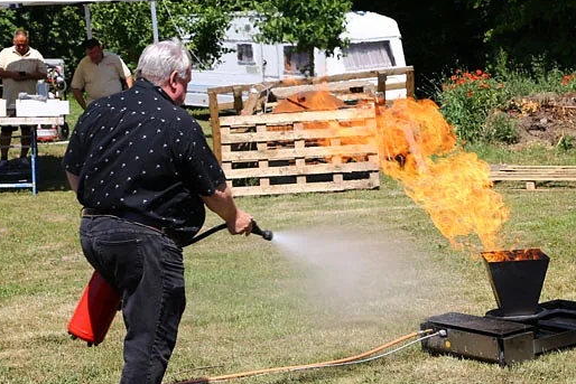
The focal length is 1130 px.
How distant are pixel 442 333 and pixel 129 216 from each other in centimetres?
248

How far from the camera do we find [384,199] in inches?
577

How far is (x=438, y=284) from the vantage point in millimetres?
9372

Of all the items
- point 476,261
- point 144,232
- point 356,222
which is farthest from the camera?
point 356,222

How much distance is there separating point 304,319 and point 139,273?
3112mm

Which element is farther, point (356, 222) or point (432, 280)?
point (356, 222)

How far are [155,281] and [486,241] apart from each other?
11.0 feet

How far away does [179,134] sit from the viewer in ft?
17.9

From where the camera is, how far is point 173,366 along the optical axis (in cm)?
727

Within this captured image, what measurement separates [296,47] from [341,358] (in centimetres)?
2049

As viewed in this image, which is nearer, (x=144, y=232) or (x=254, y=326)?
(x=144, y=232)

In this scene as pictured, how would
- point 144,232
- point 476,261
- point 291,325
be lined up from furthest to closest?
1. point 476,261
2. point 291,325
3. point 144,232

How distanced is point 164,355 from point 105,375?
5.13ft

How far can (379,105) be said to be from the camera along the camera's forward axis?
56.6 ft

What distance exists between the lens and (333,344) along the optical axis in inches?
301

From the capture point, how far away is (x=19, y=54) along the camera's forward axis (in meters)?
17.5

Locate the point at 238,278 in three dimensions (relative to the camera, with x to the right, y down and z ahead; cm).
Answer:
(-44, 76, 1001)

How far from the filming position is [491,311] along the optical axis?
7.41 metres

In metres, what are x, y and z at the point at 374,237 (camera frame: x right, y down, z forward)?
(0.90, 0.48, 11.68)

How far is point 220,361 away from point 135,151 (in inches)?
90.0

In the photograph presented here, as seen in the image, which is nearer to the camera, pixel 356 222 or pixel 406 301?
pixel 406 301

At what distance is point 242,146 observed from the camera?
16.6 meters

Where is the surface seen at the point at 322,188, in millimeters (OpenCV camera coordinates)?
(482, -46, 15880)
